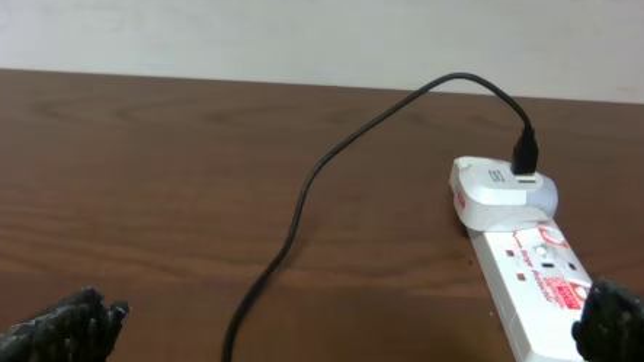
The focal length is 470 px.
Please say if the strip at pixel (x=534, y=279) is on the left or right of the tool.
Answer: Right
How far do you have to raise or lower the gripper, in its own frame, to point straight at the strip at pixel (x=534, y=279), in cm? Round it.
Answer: Down 13 cm
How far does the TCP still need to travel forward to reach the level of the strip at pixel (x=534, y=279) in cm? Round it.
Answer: Around 17 cm
